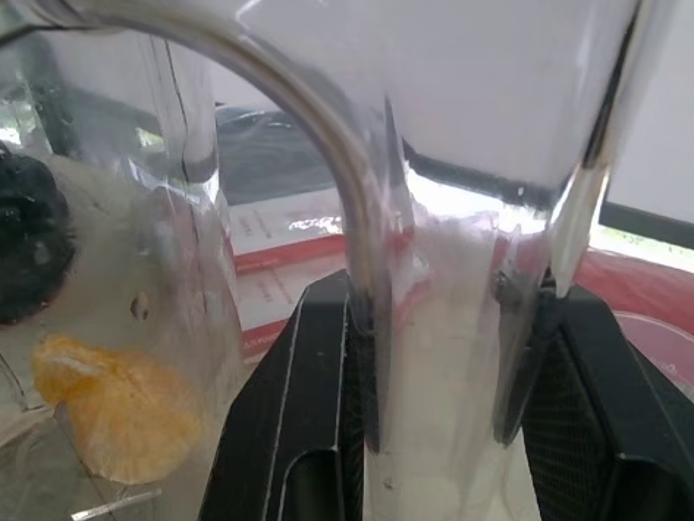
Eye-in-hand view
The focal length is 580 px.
**Question:** Work out how far pixel (254, 394) is from the camera's viewpoint.
**Answer:** Around 6.4 centimetres.

**Question:** Work out how far pixel (322, 372) is from the camera's viewpoint.
**Answer:** Around 6.6 centimetres.

**Question:** Work out how far pixel (285, 84) is from the camera's viewpoint.
**Answer:** Around 6.4 centimetres.

**Question:** Work out how far pixel (371, 408) is from the camera's viewpoint.
**Answer:** Around 8.2 centimetres.

